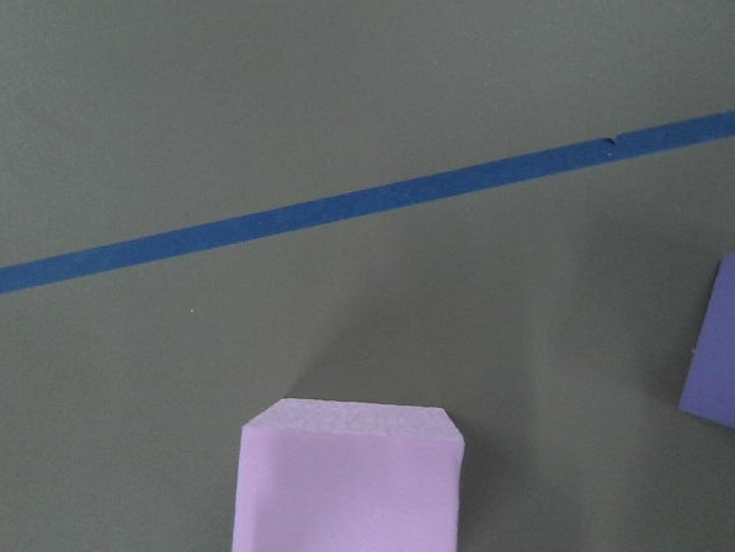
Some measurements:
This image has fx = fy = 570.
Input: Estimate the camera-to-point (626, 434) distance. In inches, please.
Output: around 8.3 inches
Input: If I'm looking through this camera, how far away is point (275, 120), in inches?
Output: around 8.9 inches
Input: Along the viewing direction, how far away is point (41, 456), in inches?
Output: around 8.6 inches
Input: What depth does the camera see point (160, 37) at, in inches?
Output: around 9.1 inches
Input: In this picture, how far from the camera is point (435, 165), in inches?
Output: around 8.7 inches
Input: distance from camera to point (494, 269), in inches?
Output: around 8.6 inches
